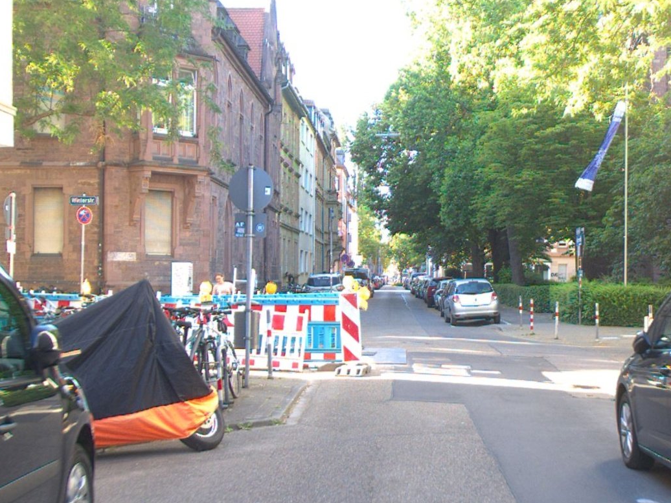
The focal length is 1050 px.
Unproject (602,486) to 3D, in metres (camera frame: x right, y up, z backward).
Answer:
(2.02, -1.70, -7.77)

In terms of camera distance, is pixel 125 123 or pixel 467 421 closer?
pixel 467 421

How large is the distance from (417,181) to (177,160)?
1292 inches

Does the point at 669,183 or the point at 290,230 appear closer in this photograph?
the point at 669,183

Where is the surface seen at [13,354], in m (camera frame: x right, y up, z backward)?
(-1.51, -0.46, -5.05)

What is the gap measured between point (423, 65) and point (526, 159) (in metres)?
16.2

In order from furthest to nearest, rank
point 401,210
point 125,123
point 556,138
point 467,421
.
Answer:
point 401,210
point 556,138
point 125,123
point 467,421

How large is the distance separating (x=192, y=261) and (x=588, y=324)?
508 inches

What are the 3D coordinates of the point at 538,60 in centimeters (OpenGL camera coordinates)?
(500, 449, -2555)

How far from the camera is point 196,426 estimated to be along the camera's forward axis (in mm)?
9390

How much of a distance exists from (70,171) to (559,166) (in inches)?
780

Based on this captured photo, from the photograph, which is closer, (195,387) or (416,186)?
(195,387)

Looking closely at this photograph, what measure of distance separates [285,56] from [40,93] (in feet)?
87.8

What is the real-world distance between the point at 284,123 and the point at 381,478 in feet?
176

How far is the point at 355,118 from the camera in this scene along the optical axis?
7316 cm

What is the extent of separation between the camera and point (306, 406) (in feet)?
41.3

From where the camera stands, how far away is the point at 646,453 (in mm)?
8319

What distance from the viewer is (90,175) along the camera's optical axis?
33102mm

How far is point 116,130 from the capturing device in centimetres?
2852

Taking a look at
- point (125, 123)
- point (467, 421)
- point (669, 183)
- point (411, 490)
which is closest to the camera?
point (411, 490)

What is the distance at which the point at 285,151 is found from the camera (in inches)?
2381

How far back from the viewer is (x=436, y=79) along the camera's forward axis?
5367 centimetres

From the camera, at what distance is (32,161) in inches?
1314
